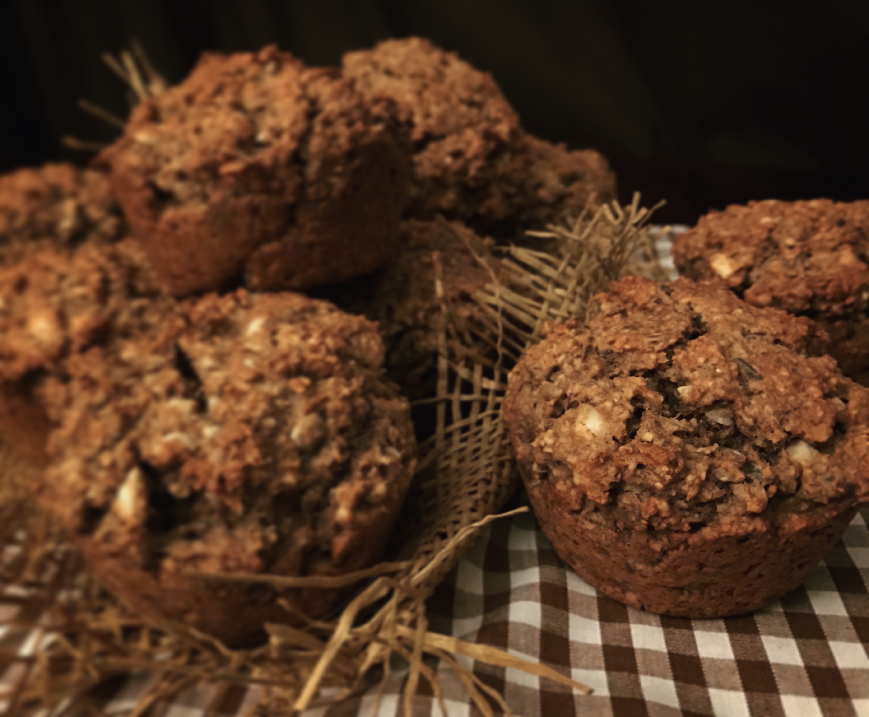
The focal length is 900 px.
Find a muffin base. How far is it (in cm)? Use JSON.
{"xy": [690, 560], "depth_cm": 18.2}
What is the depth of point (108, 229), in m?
0.201
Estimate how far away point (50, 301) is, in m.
0.170
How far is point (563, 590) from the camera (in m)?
0.205
